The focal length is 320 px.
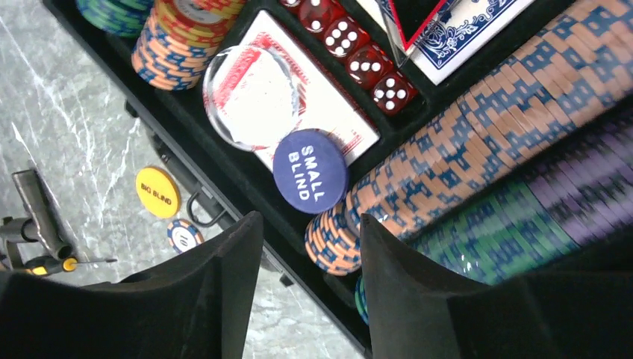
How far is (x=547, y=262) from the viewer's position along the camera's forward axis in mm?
142

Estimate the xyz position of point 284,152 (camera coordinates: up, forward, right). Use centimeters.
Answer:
(1.4, 18.6, -2.2)

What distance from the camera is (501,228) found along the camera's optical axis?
142 mm

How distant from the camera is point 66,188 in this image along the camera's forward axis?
341 millimetres

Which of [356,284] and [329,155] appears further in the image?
[356,284]

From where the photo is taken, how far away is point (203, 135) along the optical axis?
0.192 meters

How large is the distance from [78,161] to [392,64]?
31.9cm

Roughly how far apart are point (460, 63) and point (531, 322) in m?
0.134

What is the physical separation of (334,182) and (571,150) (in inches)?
4.17

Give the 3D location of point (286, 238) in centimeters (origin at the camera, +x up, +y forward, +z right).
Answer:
(-3.6, 19.5, -2.2)

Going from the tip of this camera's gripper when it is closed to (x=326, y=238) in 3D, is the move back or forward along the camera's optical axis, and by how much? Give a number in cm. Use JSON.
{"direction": "forward", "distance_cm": 3.1}

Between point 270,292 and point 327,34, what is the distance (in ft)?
0.694

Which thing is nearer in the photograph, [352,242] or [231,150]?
[352,242]

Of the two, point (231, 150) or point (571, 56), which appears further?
point (231, 150)

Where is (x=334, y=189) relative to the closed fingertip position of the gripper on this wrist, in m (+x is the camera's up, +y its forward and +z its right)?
(0.012, 0.027, 0.012)

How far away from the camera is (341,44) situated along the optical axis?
6.25 inches

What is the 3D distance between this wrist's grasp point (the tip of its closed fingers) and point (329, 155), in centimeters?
4.0

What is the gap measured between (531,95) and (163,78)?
184mm

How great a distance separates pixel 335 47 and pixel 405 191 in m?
0.078

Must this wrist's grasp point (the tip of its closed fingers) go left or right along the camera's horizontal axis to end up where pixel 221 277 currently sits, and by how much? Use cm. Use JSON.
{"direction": "left", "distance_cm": 2.1}

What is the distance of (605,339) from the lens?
2.9 cm

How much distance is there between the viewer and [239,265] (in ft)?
0.342

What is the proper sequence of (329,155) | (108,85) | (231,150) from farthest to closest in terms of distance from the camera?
1. (108,85)
2. (231,150)
3. (329,155)

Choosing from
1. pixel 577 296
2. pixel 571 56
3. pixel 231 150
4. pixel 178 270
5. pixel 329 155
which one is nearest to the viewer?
pixel 577 296

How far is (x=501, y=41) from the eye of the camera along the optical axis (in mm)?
134

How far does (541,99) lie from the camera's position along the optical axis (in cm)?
11.7

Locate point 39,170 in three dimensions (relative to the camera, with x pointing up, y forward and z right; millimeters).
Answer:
(8, 349, -308)
